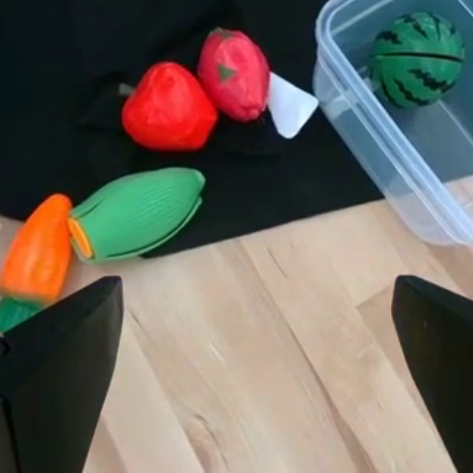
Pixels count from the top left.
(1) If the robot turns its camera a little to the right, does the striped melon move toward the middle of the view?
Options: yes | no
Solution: yes
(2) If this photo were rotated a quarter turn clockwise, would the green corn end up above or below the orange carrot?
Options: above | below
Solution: below
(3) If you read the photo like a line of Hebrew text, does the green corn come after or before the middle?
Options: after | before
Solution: after
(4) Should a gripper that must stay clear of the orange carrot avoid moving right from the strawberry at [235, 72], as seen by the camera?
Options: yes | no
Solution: no
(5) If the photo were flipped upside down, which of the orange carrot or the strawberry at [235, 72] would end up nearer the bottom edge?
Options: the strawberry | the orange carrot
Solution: the strawberry
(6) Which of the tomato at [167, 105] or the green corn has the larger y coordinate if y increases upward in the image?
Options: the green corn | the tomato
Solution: the tomato
